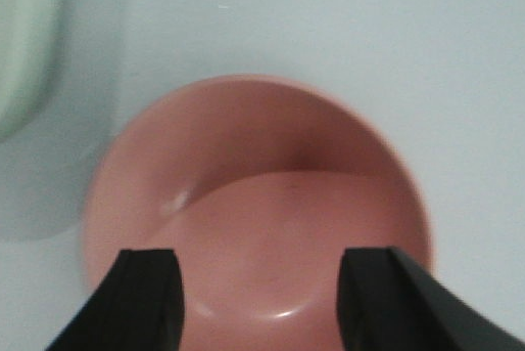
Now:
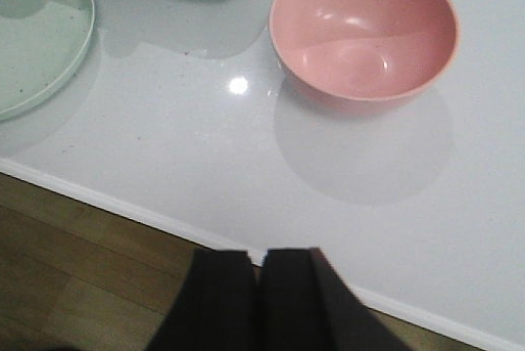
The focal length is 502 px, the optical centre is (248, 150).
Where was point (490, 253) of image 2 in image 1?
out of view
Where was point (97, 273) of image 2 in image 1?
hidden
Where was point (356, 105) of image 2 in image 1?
out of view
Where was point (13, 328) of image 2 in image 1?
out of view
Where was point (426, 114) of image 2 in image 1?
hidden
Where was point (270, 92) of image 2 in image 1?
hidden
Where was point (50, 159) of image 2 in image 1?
out of view
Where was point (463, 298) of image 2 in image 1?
out of view
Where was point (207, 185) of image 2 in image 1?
out of view
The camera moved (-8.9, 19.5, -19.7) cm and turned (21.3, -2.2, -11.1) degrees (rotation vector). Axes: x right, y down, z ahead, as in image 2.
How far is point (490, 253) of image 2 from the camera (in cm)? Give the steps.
In image 1: out of view, so can't triangulate
Estimated depth ≈ 34.1 cm
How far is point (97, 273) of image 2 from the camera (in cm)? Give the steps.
In image 1: hidden, so can't triangulate
Estimated depth ≈ 112.0 cm
